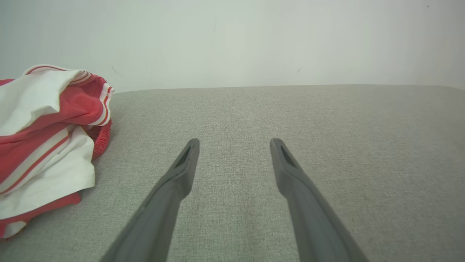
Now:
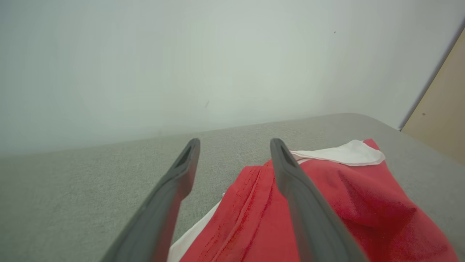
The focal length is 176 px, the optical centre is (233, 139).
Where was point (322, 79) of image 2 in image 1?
[419, 49]
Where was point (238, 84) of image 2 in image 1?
[331, 53]
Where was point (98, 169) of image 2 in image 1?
[248, 92]
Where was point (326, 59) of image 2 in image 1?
[423, 28]
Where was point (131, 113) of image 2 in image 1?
[248, 74]
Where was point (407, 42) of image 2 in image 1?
out of view
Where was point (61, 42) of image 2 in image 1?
[219, 23]
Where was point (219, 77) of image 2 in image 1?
[316, 46]
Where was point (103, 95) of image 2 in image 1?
[234, 60]
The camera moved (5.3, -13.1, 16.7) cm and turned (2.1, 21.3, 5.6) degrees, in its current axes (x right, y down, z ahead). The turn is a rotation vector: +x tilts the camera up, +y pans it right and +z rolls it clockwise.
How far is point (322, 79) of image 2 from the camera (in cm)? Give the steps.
In image 1: (419, 49)
Lens distortion: too large to triangulate
Estimated depth ≈ 59.4 cm
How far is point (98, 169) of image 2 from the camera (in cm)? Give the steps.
In image 1: (248, 92)
Lens distortion: small
Corrected for the turn = (248, 92) rotated by (-2.1, -21.3, -5.6) degrees = (177, 99)
Parallax in x = 177 - 98 = 79 px
Pixels from centre = 177 - 233 = -56 px
Depth = (focal length * move right - pixels from centre * move ahead) / parallax = (176 * 5.3 - (-56) * 16.7) / 79 = (932.8 - (-935.2)) / 79 = 1868 / 79 = 23.6 cm
